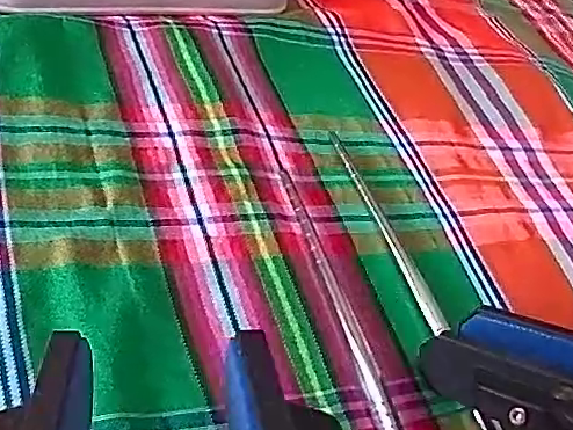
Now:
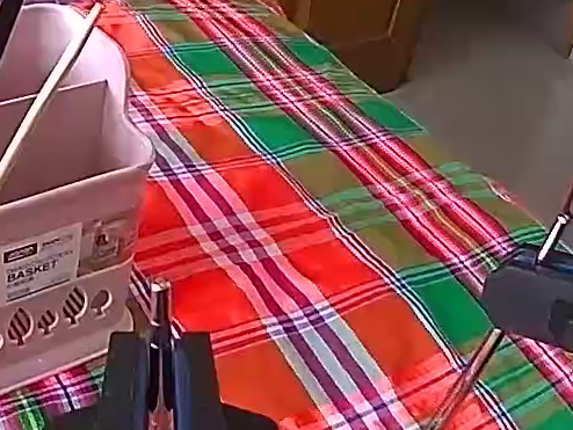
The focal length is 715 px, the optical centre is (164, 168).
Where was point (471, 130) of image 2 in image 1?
hidden
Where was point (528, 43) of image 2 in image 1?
out of view
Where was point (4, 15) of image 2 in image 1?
out of view
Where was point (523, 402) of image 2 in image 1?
out of view
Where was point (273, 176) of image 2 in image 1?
out of view
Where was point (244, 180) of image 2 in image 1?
out of view
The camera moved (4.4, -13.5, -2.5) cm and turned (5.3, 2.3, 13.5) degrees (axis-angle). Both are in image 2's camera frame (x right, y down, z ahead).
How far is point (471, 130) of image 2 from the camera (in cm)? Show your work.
Match in image 1: hidden, so can't triangulate
Estimated depth ≈ 201.5 cm
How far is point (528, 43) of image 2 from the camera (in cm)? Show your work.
Match in image 1: out of view, so can't triangulate
Estimated depth ≈ 268.0 cm
